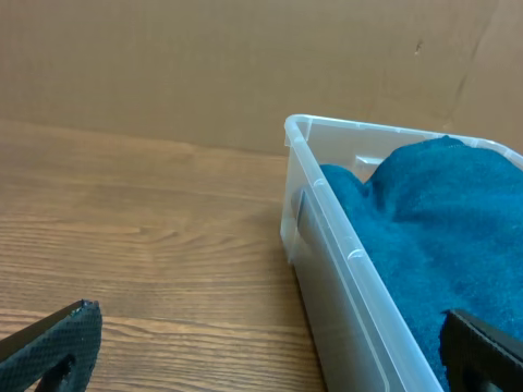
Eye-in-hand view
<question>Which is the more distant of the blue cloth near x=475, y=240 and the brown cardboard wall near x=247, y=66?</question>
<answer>the brown cardboard wall</answer>
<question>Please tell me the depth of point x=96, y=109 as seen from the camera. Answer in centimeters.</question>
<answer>58.2 cm</answer>
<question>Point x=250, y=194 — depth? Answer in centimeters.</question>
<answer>49.7 cm</answer>
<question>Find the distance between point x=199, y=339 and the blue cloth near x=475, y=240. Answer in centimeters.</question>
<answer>22.3 cm</answer>
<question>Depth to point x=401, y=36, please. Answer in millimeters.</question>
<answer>556 mm</answer>
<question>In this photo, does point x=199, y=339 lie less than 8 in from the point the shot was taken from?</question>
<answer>no</answer>
